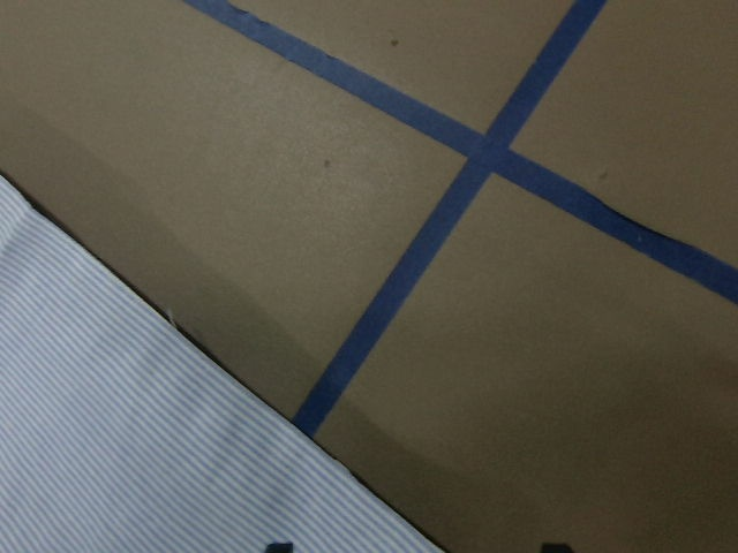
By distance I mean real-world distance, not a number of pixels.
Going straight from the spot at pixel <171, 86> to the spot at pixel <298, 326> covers 0.126 meters.
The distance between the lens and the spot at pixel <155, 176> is 0.231 meters.
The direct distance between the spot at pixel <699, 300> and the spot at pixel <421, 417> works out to 0.096 meters.
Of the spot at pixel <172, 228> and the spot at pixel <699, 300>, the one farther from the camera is the spot at pixel <172, 228>.
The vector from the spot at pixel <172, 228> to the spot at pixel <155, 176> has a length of 0.026 meters.
